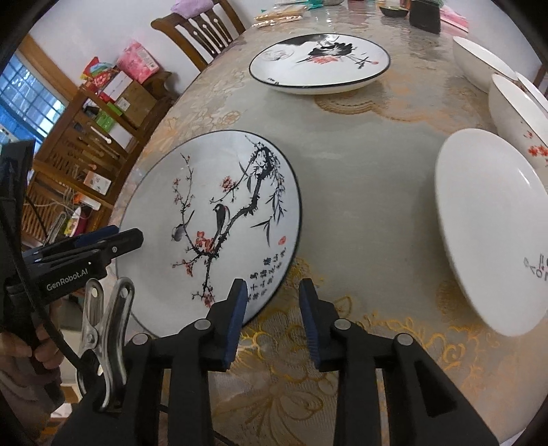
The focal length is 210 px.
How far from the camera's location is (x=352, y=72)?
194mm

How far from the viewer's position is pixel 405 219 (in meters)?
0.134

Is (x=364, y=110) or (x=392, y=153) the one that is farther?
(x=364, y=110)

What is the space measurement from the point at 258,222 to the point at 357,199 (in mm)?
76

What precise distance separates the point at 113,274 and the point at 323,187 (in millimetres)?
258

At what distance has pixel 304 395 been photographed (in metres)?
0.111

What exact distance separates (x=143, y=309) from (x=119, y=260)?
0.056 meters

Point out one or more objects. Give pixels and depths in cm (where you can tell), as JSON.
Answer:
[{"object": "plain white plate", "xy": [490, 226]}, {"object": "blossom branch", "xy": [229, 227], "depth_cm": 16.1}]

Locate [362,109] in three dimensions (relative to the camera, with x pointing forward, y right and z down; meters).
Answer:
(0.179, 0.090, -0.124)

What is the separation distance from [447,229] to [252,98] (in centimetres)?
25.2

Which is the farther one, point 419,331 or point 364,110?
point 364,110

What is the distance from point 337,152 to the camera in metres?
0.169

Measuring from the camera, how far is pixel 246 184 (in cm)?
16.9

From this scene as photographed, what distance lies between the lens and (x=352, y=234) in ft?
0.468

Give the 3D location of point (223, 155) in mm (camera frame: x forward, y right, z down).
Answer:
(179, -48, -67)

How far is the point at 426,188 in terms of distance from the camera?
0.136 meters

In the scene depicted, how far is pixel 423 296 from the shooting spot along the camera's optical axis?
113 millimetres

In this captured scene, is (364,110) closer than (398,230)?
No
